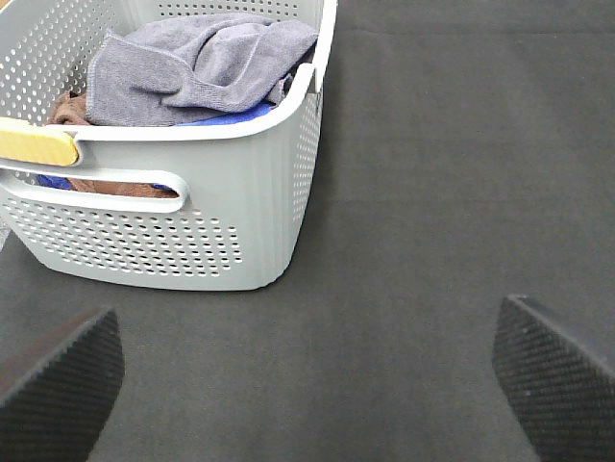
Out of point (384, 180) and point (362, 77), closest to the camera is point (384, 180).
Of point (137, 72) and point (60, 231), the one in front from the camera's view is point (60, 231).
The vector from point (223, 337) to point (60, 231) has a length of 0.145 meters.
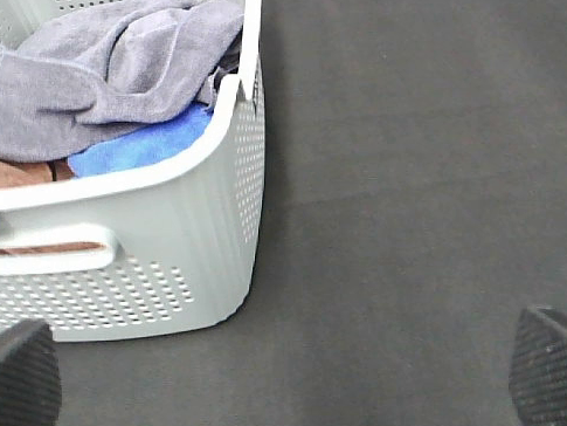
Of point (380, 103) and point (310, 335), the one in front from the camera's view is point (310, 335).
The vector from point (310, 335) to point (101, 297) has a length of 0.151 meters.
